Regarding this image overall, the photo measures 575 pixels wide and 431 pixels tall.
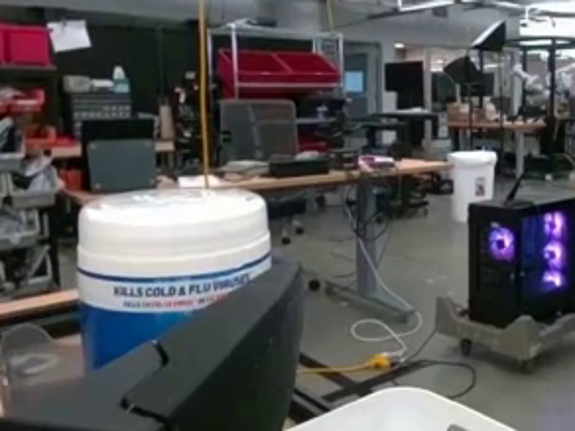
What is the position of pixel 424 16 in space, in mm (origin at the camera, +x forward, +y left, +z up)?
(5233, -1170, 1698)

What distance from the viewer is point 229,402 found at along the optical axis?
76mm

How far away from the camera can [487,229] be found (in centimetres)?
221.2

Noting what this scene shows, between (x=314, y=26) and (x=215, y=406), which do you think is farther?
(x=314, y=26)

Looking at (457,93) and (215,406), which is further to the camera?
(457,93)

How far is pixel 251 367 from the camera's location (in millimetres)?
81

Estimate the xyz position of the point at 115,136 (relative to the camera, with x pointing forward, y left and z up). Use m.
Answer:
(2.305, 0.580, 0.277)

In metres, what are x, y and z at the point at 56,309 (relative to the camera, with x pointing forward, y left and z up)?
(0.870, 0.286, -0.117)

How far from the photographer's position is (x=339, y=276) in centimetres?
350.1

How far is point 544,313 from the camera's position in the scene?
7.083 feet

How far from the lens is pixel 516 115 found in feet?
15.489

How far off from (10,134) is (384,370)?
5.218ft

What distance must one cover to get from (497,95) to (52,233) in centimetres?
356.2

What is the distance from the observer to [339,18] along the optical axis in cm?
530.5

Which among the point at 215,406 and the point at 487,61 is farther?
the point at 487,61

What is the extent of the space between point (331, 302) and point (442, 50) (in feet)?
9.972

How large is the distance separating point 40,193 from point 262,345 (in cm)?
254.8

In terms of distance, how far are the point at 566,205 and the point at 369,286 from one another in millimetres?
1160

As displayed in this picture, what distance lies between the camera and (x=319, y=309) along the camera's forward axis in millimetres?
3008

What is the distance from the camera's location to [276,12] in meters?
5.355

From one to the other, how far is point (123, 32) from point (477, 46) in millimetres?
2707
